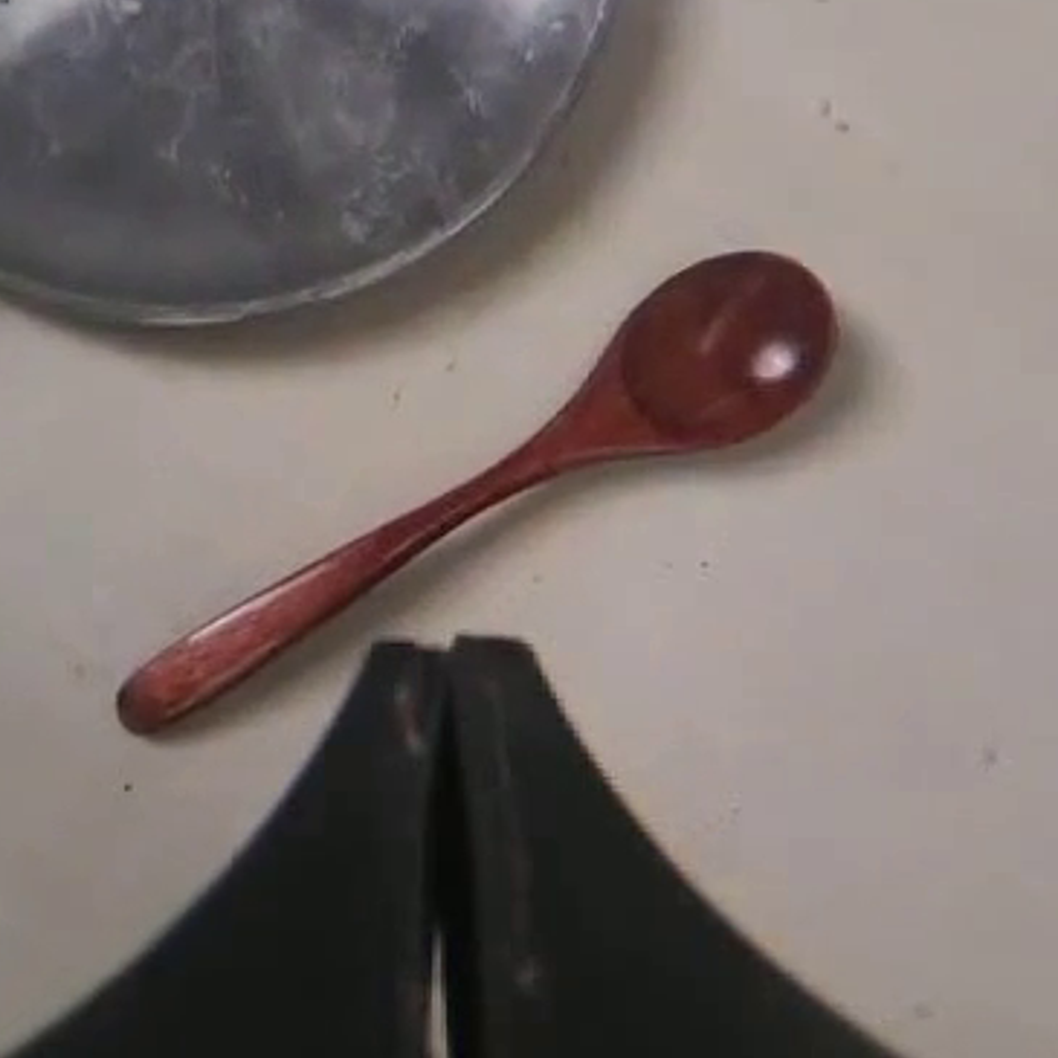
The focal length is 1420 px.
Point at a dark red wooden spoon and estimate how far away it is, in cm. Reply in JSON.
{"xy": [726, 349], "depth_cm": 31.2}
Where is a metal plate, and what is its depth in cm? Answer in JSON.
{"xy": [184, 21], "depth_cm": 33.3}
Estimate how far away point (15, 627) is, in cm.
30.8
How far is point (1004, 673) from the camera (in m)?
0.323
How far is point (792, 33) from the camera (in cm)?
34.7
